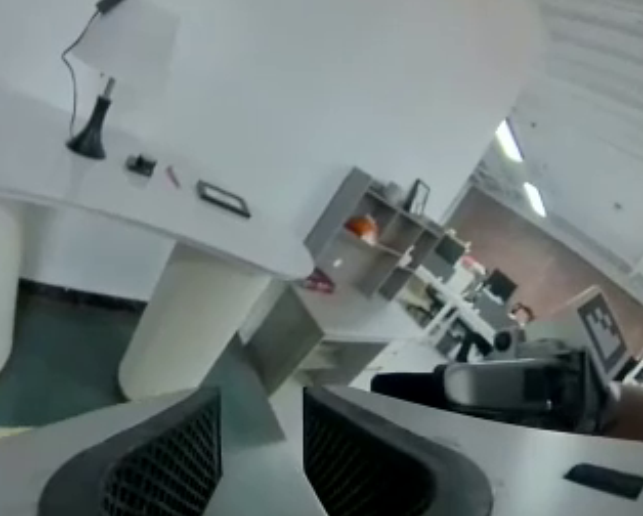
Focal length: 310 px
Please tell me the depth of the point at 228,9 as seen from the camera. A rough figure will do. Reply in plain English.
The camera sees the point at 228,9 at a depth of 76 cm.
Please tell me the depth of the point at 279,170 as seen from the camera. A rough figure will do. Reply in plain English.
The camera sees the point at 279,170 at a depth of 122 cm.
Please tell me the depth of the point at 1,84 as seen from the camera. A rough figure will do. Reply in plain English.
The camera sees the point at 1,84 at a depth of 50 cm.
Please tell me the depth of the point at 254,17 as seen from the camera. A rough figure will do. Reply in plain English.
The camera sees the point at 254,17 at a depth of 82 cm.
Please tell me the depth of the point at 187,418 as seen from the camera. A rough figure will do. Reply in plain English.
The camera sees the point at 187,418 at a depth of 8 cm.
